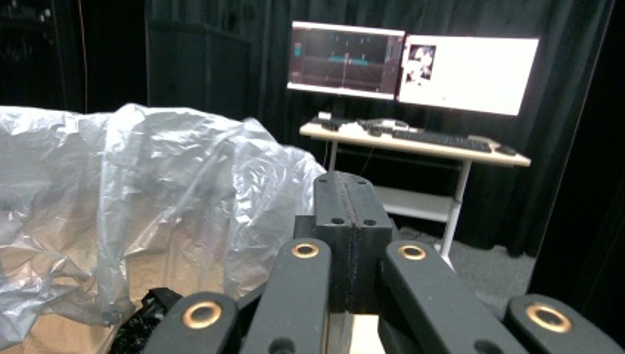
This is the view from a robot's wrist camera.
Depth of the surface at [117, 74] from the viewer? 1.32 m
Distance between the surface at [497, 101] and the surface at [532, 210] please 0.83 m
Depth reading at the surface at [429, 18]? 1.82 m
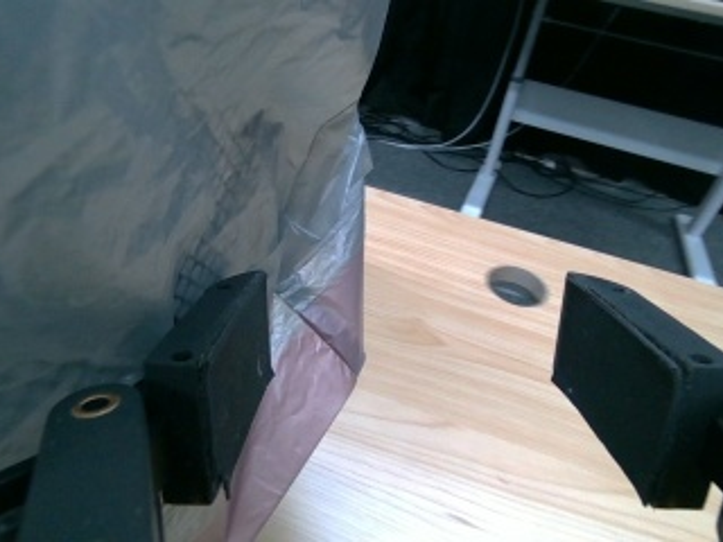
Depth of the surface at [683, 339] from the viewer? 0.07 m
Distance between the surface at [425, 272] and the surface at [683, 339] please 0.33 m
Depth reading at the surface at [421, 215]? 0.46 m
